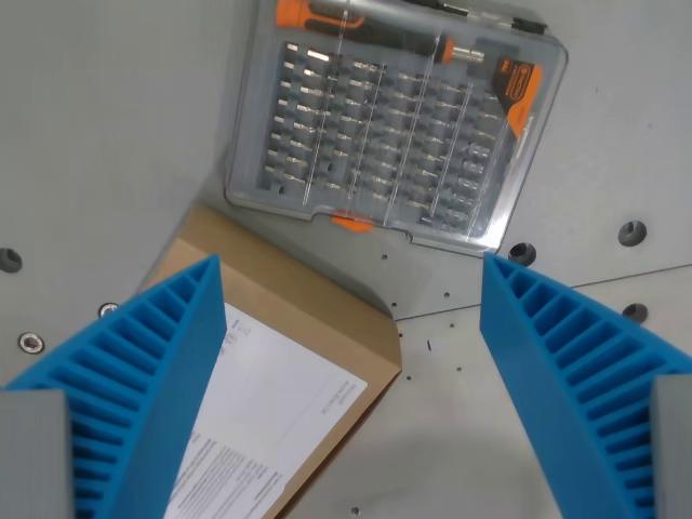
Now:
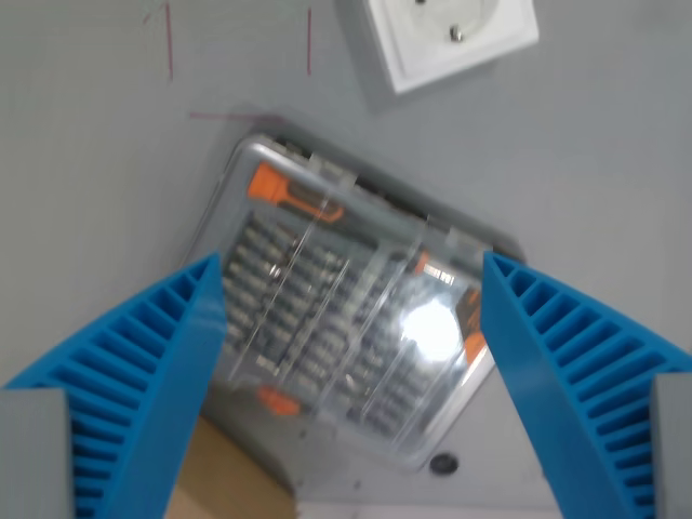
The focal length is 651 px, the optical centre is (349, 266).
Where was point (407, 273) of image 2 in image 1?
[436, 64]
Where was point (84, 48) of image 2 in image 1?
out of view
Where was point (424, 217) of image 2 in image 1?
[441, 6]
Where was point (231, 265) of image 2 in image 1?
[280, 100]
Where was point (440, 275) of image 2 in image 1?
[470, 54]
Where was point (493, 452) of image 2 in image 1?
[564, 231]
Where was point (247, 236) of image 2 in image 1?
[286, 68]
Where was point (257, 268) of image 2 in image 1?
[303, 97]
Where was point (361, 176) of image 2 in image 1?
out of view
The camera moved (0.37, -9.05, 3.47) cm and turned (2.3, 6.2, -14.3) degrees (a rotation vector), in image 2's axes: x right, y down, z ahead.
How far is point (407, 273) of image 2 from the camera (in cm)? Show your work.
Match in image 1: (436, 64)
Lens distortion: small
With the camera's turn undone = (436, 64) rotated by (-2.3, -6.2, 14.3) degrees = (408, 113)
Shift in y = 113 - 273 = -160 px
Pixels from centre = 113 - 266 = -153 px
Depth = (focal length · move down - pixels from centre · move ahead) / shift = (651 · (-9.05) - (-153) · 3.47) / (-160) = (-5891.55 - (-530.91)) / (-160) = -5360.64 / (-160) = 33.5 cm
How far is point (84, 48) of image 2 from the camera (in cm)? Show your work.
Match in image 1: out of view, so can't triangulate
Estimated depth ≈ 31.0 cm
